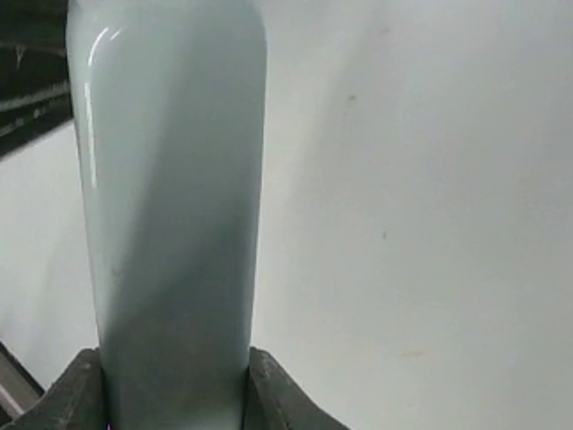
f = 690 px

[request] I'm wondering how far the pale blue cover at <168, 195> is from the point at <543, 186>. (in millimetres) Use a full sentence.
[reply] Taking depth into account, the point at <543, 186> and the pale blue cover at <168, 195> are 168 millimetres apart.
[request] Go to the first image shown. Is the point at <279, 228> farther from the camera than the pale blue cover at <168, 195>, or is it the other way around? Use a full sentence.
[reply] Seen from the camera, of the point at <279, 228> and the pale blue cover at <168, 195> the further one is the point at <279, 228>.
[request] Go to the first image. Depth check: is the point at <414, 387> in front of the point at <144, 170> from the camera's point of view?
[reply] No
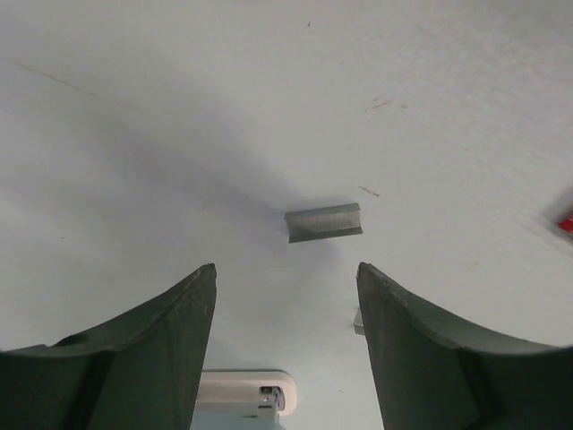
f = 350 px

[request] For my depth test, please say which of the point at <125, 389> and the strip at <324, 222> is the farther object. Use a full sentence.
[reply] Of the point at <125, 389> and the strip at <324, 222>, the camera is farther from the strip at <324, 222>.
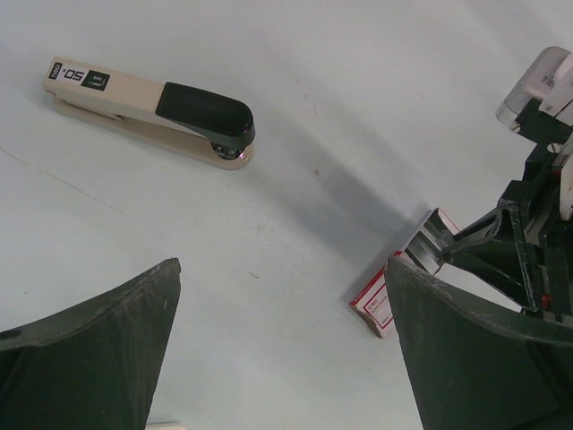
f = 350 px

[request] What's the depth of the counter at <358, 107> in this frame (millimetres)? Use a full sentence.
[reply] The distance from the camera to the counter at <358, 107> comes out to 329 millimetres.
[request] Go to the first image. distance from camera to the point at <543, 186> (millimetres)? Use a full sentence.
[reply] The range from the camera to the point at <543, 186> is 244 millimetres.
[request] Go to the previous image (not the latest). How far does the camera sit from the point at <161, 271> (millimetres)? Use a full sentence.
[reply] The camera is separated from the point at <161, 271> by 191 millimetres.
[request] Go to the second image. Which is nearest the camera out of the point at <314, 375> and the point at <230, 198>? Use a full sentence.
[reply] Of the point at <314, 375> and the point at <230, 198>, the camera is closer to the point at <230, 198>.
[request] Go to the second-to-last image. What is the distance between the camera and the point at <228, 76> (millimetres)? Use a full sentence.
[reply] The distance between the lens and the point at <228, 76> is 151 millimetres.
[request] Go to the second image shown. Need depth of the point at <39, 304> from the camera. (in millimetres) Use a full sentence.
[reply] The point at <39, 304> sits 206 millimetres from the camera.
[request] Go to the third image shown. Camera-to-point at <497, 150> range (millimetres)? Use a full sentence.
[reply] From the look of it, the point at <497, 150> is 369 millimetres from the camera.
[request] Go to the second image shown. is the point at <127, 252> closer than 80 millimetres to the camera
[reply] No
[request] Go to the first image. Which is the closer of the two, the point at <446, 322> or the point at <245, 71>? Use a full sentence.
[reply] Of the point at <446, 322> and the point at <245, 71>, the lower depth value goes to the point at <245, 71>.
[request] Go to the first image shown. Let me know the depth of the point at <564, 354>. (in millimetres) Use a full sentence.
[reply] Along the camera's viewing axis, the point at <564, 354> is 234 millimetres out.
